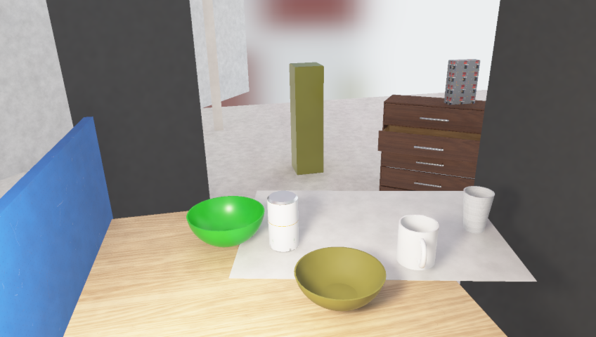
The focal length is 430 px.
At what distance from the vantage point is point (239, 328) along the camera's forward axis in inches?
28.48

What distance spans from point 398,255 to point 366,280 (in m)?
0.117

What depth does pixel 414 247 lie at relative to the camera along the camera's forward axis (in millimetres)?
851

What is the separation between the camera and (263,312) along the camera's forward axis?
0.760 m

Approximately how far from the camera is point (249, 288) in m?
0.824

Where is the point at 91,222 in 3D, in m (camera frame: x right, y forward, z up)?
(-0.444, 0.922, -0.117)

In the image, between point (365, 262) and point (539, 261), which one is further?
point (539, 261)

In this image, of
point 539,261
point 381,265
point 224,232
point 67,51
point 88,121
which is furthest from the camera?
point 67,51

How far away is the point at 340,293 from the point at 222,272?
0.808 ft

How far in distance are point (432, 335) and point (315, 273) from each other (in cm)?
23.7

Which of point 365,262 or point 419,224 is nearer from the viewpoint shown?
point 365,262

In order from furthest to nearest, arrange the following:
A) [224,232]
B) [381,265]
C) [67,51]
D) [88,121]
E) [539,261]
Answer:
[67,51] > [539,261] > [88,121] > [224,232] > [381,265]

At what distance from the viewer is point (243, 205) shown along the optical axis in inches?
41.31

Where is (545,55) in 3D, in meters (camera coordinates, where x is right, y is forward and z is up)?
(0.568, 0.987, 0.259)

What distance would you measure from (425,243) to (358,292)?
6.33 inches

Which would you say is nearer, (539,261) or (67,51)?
(539,261)

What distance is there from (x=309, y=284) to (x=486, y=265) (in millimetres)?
370

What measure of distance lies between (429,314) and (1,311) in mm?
636

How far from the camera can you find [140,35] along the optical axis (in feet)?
6.632

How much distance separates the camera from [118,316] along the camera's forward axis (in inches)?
29.80

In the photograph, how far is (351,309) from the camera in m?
0.733

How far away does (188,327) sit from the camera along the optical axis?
2.386 feet

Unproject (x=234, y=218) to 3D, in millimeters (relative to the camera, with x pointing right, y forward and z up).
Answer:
(-155, 1048, -123)
